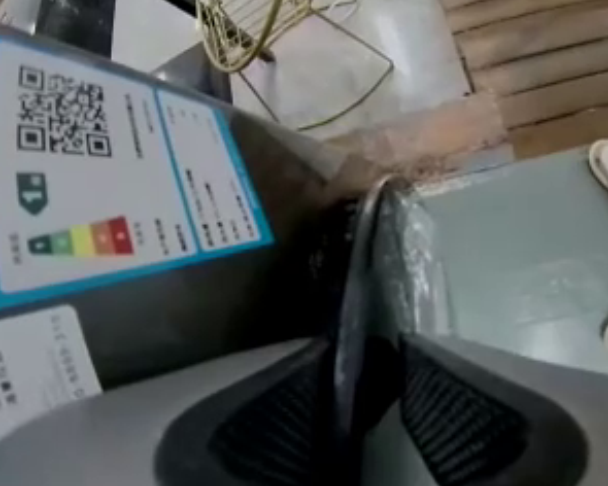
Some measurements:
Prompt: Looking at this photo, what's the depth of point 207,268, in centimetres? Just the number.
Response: 9.9

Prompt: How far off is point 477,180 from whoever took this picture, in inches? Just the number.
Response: 22.5

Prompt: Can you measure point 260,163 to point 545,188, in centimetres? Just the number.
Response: 62.9

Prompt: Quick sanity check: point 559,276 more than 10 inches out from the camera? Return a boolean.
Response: True

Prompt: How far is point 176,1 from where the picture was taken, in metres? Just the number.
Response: 0.646

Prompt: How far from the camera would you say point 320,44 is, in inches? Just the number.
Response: 38.0

